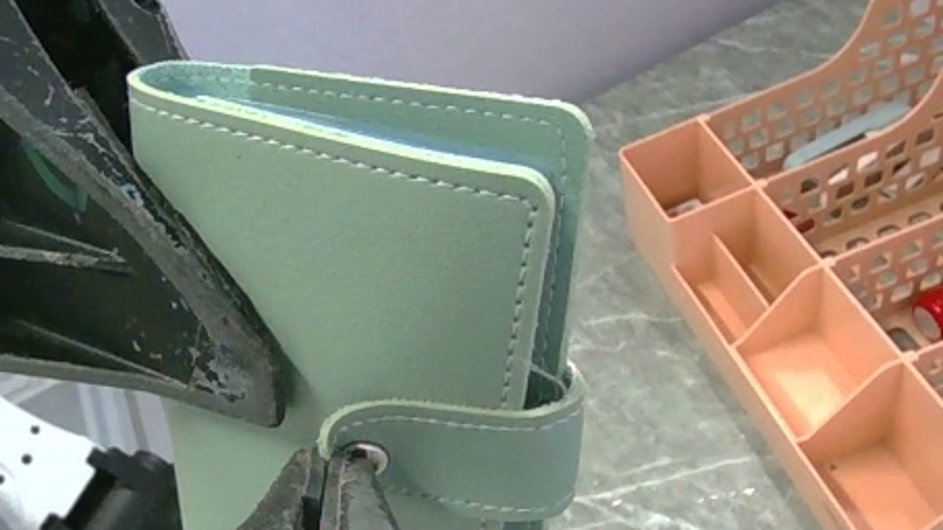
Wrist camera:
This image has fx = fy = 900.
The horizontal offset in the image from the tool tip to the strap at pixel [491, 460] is 2.5 cm to the right.
